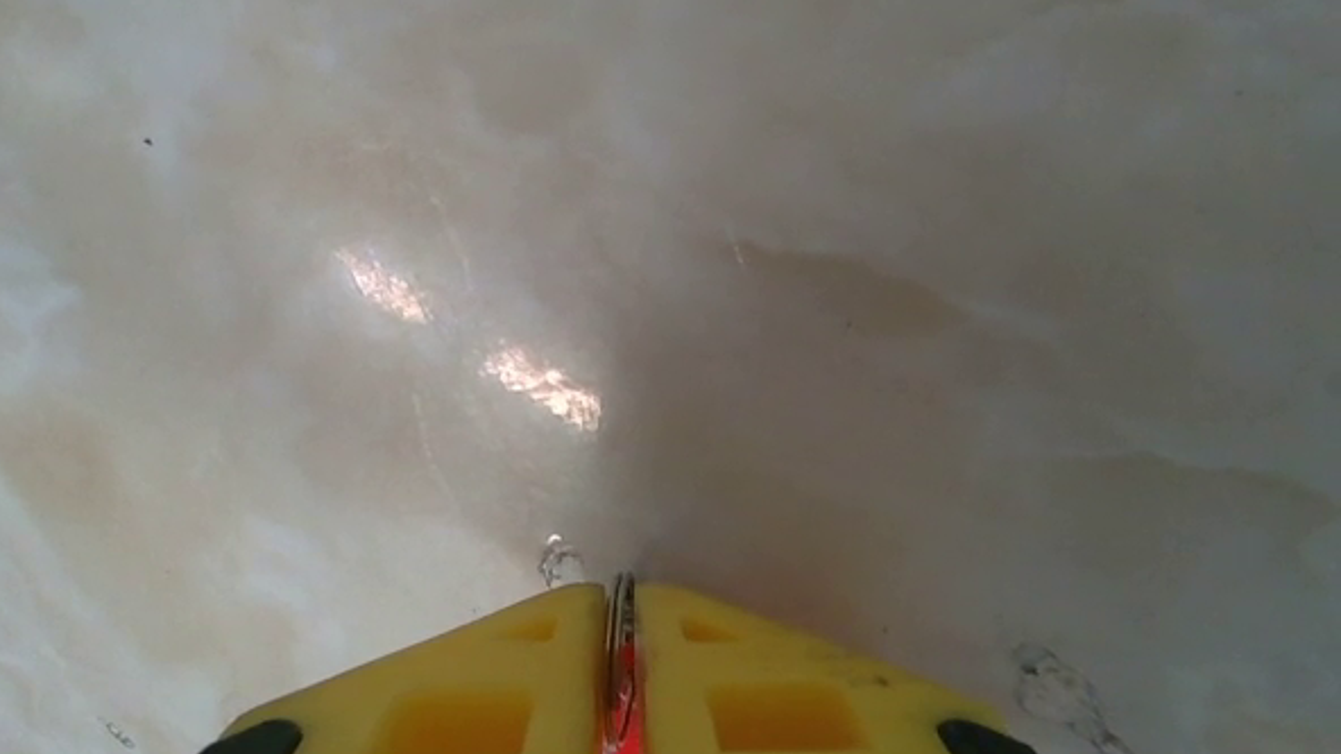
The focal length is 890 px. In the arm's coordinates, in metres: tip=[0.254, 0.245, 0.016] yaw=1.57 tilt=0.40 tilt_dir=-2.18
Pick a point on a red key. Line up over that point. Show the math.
Red key: pixel (624, 716)
Going straight down, the gripper lands at: (644, 587)
Error right in the image ~ -0.001 m
Error up in the image ~ -0.015 m
Image right, in the arm's axes = (cos(yaw), sin(yaw)) = (cos(1.57), sin(1.57)) = (0.001, 1.000)
Image up, in the arm's axes = (-sin(yaw), cos(yaw)) = (-1.000, 0.001)
Move = error right * image right + error up * image up = -0.001 * (0.001, 1.000) + (-0.015) * (-1.000, 0.001) = (0.015, -0.001) m
Goal = tip + move = (0.254, 0.245) + (0.015, -0.001) = (0.269, 0.244) m
Length of the move = sqrt(0.015**2 + (-0.001)**2) = 0.015 m
Lined up before the move (within 0.02 m)? 0.015 < 0.02, so yes
